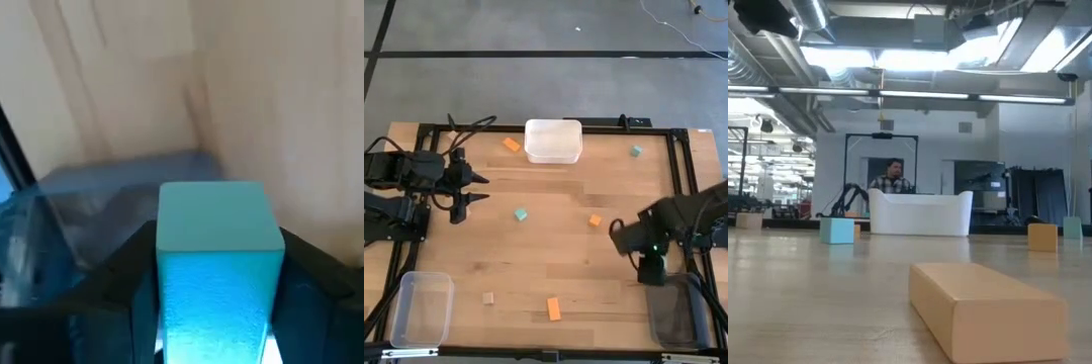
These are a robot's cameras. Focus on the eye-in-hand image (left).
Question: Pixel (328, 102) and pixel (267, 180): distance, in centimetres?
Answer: 7.6 cm

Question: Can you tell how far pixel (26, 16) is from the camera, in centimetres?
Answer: 25.3 cm

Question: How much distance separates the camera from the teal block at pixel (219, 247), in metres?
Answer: 0.075 m

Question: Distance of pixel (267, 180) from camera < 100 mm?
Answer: No

